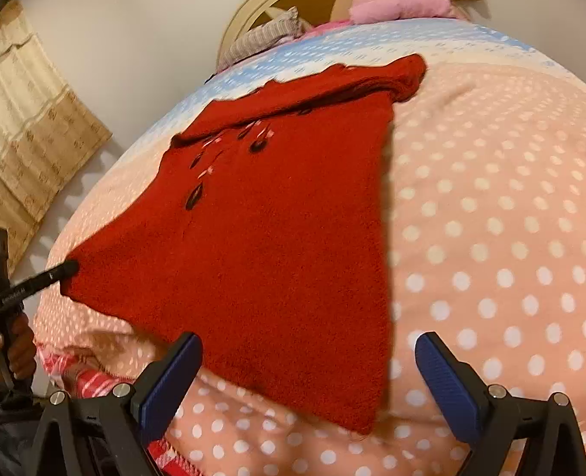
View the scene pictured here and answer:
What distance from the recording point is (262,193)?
0.212m

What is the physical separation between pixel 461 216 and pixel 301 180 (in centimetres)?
11.7

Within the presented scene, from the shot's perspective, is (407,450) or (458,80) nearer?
(407,450)

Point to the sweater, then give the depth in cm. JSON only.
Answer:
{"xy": [279, 237], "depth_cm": 17.5}

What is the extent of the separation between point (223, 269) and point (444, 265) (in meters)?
0.141

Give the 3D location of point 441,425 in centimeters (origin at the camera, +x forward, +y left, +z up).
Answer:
(9.2, -7.4, -9.3)

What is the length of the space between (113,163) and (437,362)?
2.213 metres

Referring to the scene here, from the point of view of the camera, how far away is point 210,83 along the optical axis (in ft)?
3.963

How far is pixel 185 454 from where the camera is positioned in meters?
0.133

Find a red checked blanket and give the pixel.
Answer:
[90, 381]

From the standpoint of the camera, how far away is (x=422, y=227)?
5.50 inches

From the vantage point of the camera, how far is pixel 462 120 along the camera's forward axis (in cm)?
17.6

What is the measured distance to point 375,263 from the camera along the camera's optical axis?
0.446ft

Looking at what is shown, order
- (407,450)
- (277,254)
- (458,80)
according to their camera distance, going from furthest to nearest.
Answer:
(458,80), (277,254), (407,450)

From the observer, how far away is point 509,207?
0.378 ft

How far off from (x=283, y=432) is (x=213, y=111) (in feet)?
1.598

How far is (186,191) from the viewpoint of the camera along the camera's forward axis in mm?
279

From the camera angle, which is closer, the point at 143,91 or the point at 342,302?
the point at 342,302

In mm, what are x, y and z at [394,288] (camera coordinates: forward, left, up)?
(130, -53, -26)
